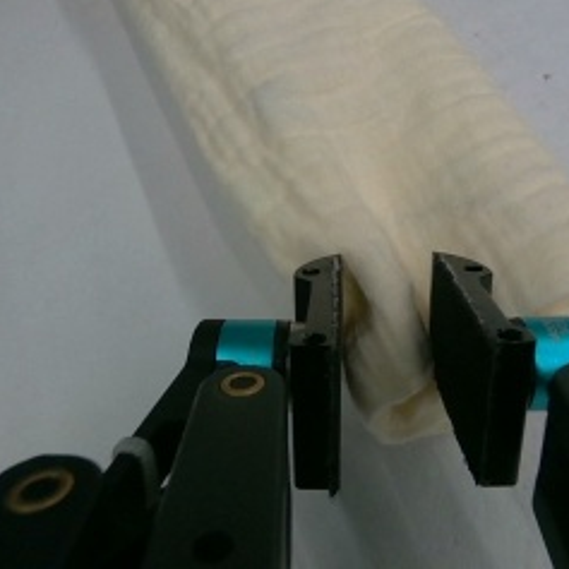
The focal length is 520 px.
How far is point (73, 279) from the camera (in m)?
0.144
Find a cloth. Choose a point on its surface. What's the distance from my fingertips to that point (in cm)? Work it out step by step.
Where the fingertips would meet: pixel (374, 311), depth ≈ 11.2 cm
Cloth: pixel (380, 164), depth ≈ 13.2 cm
Ahead = object depth − fingertip depth = 13.2 − 11.2 = 2.0 cm
Right of the fingertips ≈ 0.3 cm
Down from the fingertips ≈ -3.6 cm
Total distance = √(ahead² + right² + down²) = √(2.0² + 0.3² + (-3.6)²) = 4.1 cm
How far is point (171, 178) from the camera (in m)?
0.155
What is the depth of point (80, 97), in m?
0.176
